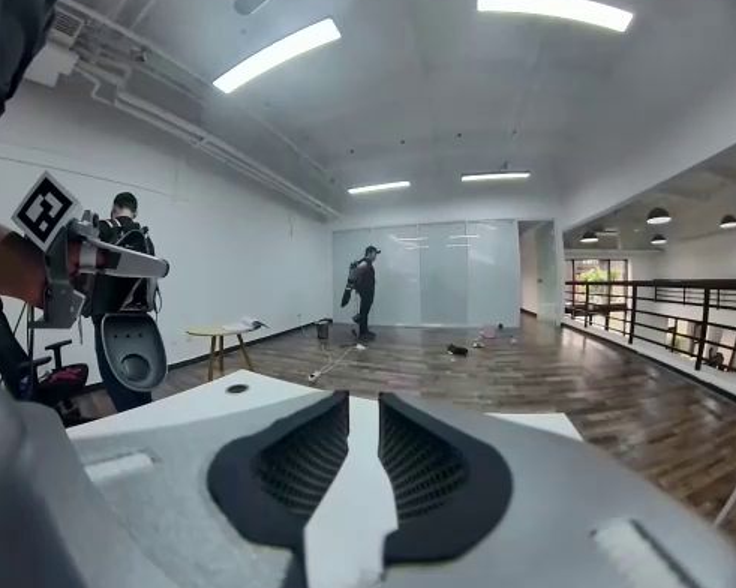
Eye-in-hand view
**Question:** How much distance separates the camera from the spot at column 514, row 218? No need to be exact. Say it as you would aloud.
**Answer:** four hundred six centimetres

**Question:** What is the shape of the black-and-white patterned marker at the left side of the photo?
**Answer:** The marker is square and appears tilted like a diamond.

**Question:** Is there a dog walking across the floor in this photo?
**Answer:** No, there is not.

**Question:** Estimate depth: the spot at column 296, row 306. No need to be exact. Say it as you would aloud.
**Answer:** four hundred twenty-eight centimetres

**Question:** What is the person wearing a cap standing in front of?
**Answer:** Glossy, pale wall panels.

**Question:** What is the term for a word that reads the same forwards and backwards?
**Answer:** A palindrome.

